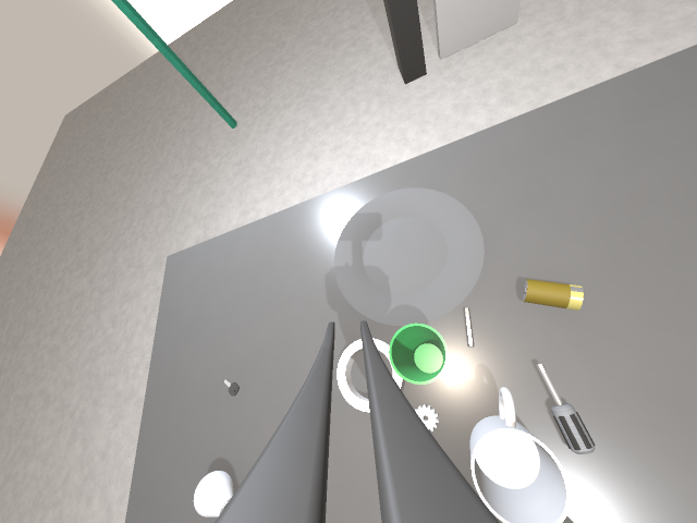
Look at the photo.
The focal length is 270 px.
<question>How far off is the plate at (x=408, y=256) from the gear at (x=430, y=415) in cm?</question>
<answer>25</answer>
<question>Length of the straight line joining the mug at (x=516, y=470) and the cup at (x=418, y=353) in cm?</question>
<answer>17</answer>
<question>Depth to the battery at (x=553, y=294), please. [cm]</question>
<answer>36</answer>
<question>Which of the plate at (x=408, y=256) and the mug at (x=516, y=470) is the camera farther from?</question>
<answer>plate</answer>
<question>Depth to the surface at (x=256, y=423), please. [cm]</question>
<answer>48</answer>
